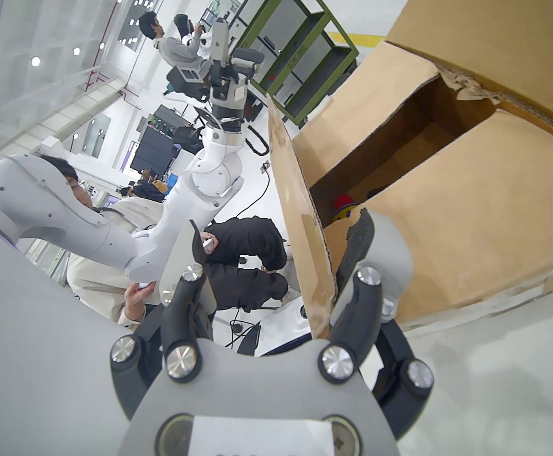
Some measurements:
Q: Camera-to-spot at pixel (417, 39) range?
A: 21.1 centimeters
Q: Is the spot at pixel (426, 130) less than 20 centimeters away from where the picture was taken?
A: no
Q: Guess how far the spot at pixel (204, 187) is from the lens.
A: 42.8 centimeters
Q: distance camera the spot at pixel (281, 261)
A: 103.4 centimeters
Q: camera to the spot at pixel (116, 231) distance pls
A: 44.3 centimeters
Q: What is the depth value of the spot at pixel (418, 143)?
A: 33.6 centimeters
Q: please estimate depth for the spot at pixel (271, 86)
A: 141.6 centimeters
